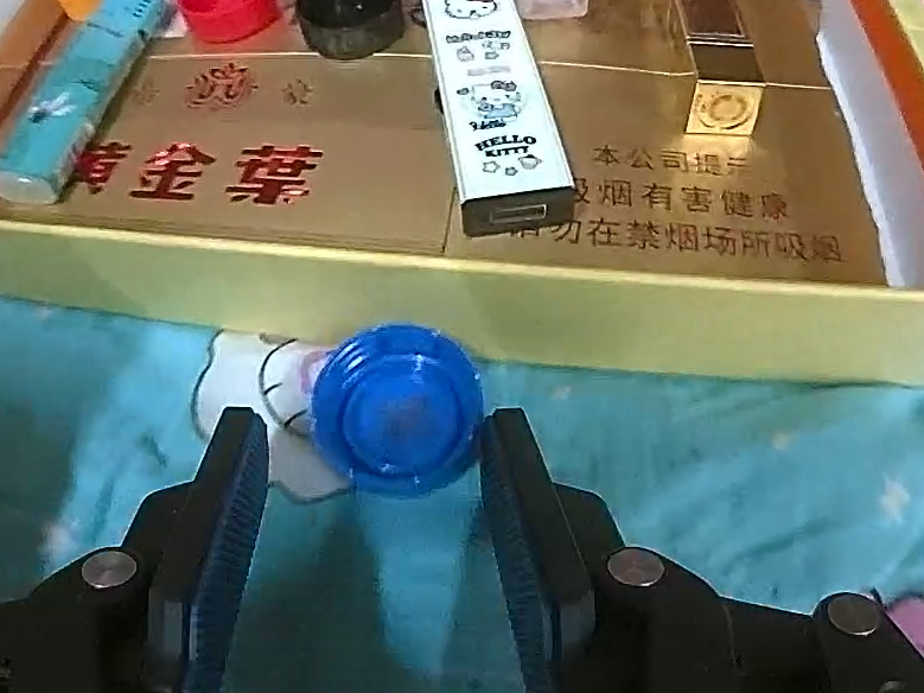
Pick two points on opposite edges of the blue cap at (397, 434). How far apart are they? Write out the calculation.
Real size ≈ 3.0 cm
Edges: (397, 324), (397, 495)
Apparent size = 495 − 324 = 171 px
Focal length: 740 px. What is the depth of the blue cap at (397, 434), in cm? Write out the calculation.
Distance from the camera = focal length × real size / apparent size = 740 × 3.0 / 171 = 13.0 cm
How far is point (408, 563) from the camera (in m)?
0.12
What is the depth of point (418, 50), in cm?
19.9
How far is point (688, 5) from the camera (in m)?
0.17
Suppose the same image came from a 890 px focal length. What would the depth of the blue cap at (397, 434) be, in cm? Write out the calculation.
Distance from the camera = focal length × real size / apparent size = 890 × 3.0 / 171 = 15.6 cm
